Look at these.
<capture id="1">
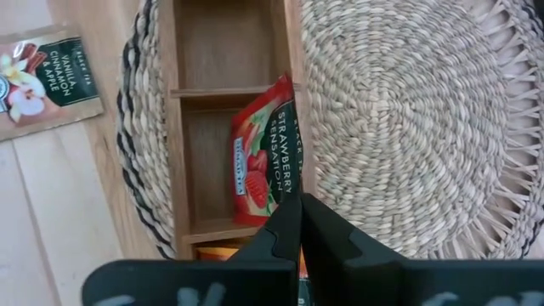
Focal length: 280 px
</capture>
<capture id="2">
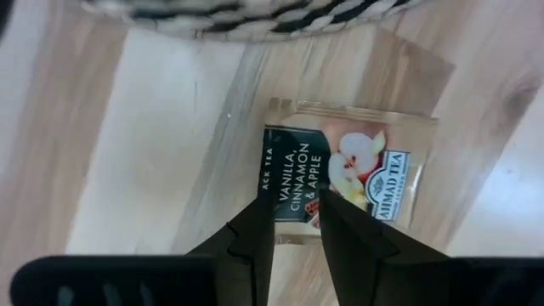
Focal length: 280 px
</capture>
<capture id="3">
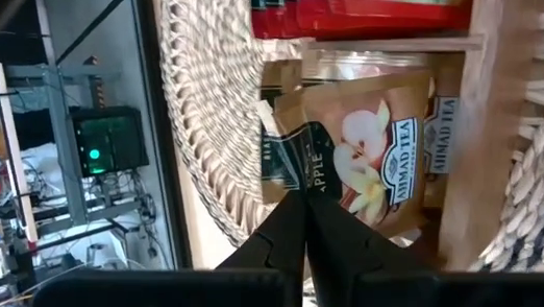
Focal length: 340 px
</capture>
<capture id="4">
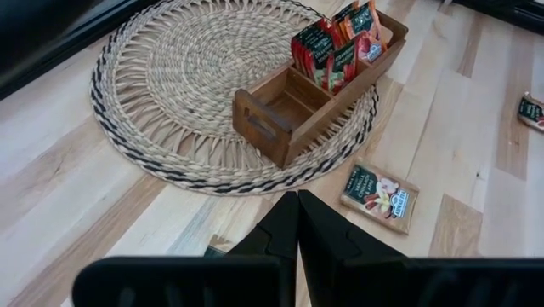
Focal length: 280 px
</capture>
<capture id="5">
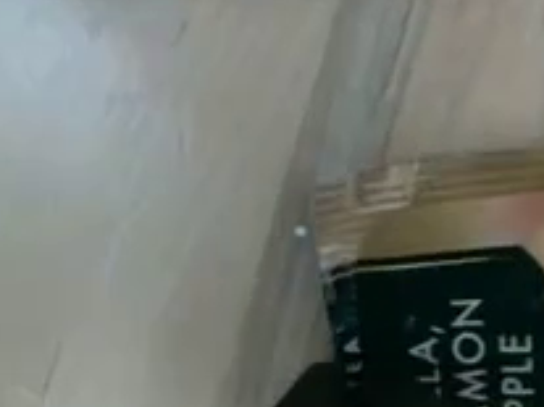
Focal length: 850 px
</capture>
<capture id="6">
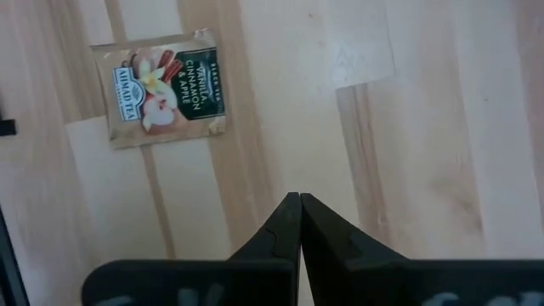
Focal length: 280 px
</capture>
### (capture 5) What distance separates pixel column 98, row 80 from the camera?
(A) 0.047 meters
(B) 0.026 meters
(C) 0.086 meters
C

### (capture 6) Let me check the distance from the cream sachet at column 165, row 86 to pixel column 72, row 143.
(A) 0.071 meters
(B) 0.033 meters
A

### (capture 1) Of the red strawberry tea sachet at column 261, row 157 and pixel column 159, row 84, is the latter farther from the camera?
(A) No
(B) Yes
B

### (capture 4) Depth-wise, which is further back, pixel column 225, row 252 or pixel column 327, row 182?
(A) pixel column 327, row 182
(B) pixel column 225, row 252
A

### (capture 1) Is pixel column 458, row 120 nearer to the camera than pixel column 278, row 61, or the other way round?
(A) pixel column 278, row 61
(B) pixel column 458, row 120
A

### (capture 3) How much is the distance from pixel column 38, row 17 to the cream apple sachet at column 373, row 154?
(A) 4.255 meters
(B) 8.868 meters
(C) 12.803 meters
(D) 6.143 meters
A

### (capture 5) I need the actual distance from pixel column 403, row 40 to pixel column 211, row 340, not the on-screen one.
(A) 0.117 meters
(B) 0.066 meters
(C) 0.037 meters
C

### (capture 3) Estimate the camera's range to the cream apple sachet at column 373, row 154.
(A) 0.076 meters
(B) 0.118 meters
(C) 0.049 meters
B

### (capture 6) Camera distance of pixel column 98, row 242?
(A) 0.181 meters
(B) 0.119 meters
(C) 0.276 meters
A

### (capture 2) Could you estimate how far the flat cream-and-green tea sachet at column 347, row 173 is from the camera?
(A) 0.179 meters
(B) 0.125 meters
B

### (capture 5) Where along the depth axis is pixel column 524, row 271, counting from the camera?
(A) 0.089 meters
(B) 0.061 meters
A

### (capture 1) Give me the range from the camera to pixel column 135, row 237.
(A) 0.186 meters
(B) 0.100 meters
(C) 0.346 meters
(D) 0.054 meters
A

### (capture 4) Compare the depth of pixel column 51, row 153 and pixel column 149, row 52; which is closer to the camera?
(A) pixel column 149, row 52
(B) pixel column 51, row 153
B

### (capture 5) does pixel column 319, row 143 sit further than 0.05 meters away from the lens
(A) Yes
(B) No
A

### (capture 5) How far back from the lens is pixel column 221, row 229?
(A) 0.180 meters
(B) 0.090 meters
B

